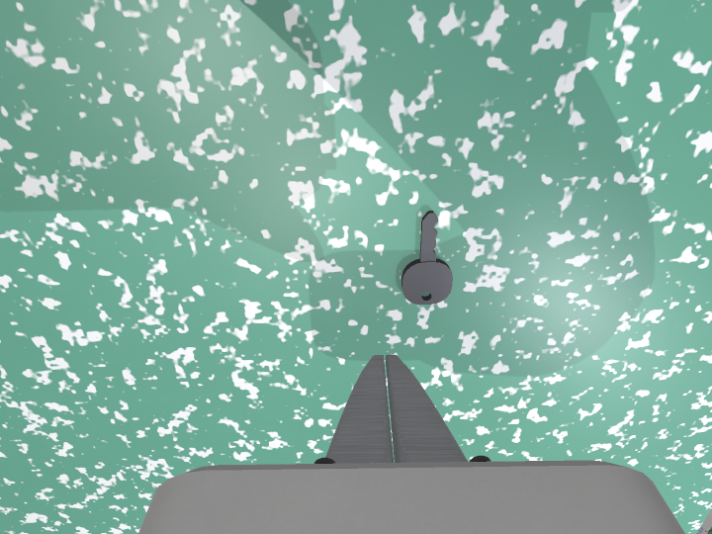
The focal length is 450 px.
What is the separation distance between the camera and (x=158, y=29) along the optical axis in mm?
132

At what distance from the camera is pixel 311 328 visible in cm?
18.9

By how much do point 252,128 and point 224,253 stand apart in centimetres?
4.9

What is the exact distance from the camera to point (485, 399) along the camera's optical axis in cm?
21.2

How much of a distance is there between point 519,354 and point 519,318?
2.0 centimetres

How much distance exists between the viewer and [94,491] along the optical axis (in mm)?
241

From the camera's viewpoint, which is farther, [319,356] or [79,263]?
[319,356]

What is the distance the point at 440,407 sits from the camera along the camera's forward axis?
0.214 meters

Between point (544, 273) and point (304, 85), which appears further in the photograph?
point (544, 273)

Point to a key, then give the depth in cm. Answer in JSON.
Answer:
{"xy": [427, 269], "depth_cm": 17.2}

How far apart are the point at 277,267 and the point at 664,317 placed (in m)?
0.163

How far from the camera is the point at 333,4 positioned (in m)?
0.130

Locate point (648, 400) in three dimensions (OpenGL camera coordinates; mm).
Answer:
(140, -64, -215)

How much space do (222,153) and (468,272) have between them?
0.332 feet

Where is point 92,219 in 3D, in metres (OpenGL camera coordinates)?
(-0.095, 0.017, -0.162)

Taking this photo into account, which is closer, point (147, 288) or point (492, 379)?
point (147, 288)

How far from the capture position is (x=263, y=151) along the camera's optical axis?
0.151m

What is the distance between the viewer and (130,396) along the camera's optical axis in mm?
206
